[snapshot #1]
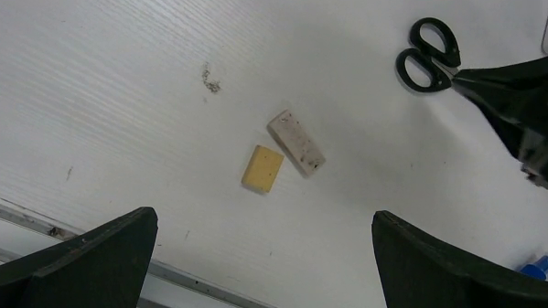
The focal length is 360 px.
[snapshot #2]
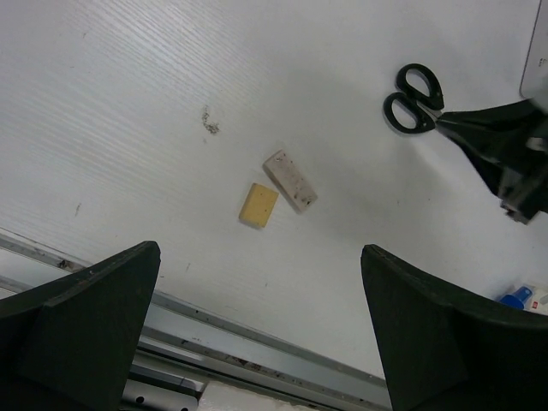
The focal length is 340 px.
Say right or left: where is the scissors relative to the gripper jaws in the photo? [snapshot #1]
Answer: right
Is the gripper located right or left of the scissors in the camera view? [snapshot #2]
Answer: left
